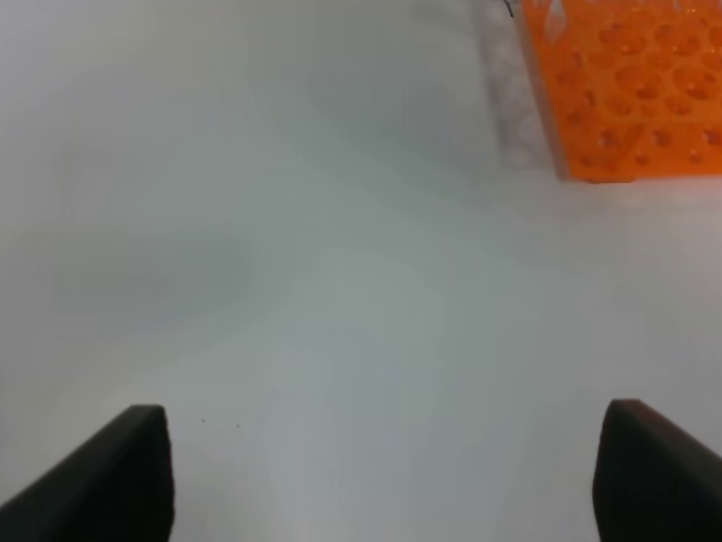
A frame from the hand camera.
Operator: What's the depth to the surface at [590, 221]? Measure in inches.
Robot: 16.7 in or so.
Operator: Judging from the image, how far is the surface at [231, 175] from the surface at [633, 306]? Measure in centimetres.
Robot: Looks like 23.2 cm.
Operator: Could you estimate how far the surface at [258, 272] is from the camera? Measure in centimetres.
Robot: The surface at [258, 272] sits about 38.0 cm away.
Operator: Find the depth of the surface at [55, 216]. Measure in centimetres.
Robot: Its depth is about 38.5 cm.
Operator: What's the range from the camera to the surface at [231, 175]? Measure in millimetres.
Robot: Close to 412 mm.
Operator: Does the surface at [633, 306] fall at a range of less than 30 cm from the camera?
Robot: No.
